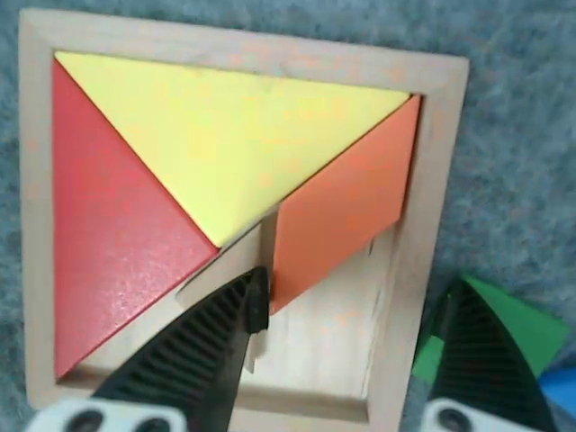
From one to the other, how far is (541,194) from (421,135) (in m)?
0.044

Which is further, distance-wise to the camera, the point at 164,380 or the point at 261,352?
the point at 261,352

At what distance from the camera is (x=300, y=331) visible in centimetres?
13.4

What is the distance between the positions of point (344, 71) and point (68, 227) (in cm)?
9.1

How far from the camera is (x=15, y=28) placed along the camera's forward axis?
4.69 inches

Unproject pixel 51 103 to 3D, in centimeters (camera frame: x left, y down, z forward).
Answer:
(6.9, -3.2, 11.4)

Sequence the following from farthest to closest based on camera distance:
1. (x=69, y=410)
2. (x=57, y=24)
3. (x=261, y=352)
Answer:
1. (x=261, y=352)
2. (x=57, y=24)
3. (x=69, y=410)

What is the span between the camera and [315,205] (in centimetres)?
11.7

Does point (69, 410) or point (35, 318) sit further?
point (35, 318)

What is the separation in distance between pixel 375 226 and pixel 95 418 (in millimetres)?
81

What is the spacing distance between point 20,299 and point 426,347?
0.133 metres

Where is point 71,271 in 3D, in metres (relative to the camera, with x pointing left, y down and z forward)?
(0.068, 0.017, 0.123)

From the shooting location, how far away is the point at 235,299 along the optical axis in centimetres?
10.7

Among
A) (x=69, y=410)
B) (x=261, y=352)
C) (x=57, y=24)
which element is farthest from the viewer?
(x=261, y=352)

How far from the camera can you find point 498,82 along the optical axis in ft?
0.389

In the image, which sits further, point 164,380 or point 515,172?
point 515,172

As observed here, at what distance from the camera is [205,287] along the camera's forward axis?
125mm

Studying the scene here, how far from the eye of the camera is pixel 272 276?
0.122 m

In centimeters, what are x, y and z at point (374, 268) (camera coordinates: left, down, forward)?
(-2.5, 1.7, 12.9)

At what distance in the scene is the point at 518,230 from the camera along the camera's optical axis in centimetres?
12.6

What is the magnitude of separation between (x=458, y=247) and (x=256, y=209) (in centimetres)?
6.4

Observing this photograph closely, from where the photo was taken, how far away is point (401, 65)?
110 mm
